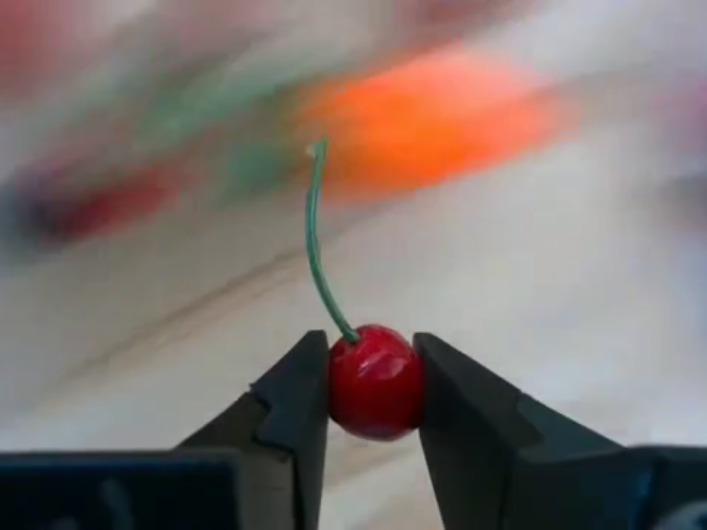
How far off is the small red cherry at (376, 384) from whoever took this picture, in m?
0.089
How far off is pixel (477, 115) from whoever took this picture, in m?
0.181
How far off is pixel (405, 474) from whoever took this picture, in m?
0.190
